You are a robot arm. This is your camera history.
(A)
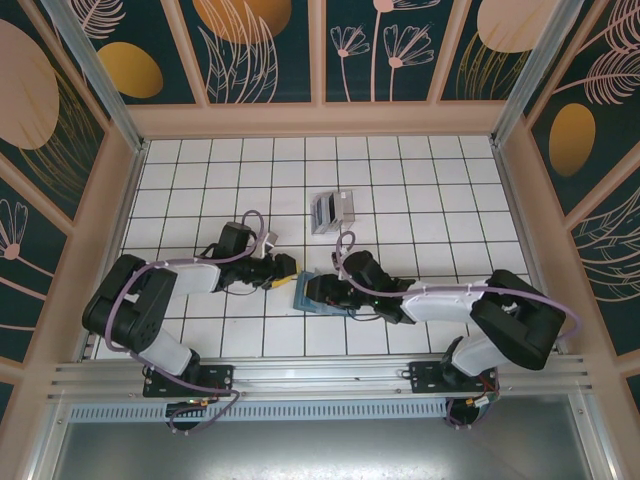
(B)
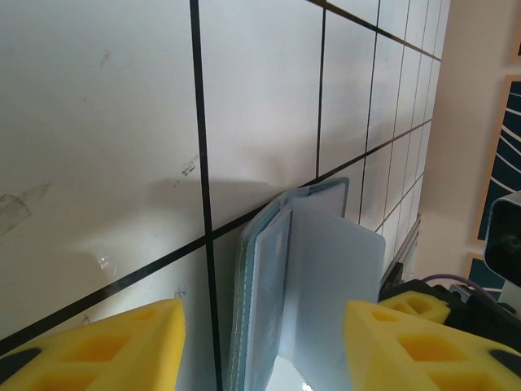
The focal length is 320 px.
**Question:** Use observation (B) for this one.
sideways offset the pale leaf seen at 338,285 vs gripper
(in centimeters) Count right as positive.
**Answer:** 3.5

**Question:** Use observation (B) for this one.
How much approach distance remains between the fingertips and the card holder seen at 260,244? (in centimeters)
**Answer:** 3.9

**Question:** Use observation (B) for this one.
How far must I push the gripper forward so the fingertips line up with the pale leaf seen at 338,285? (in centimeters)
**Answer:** 4.7

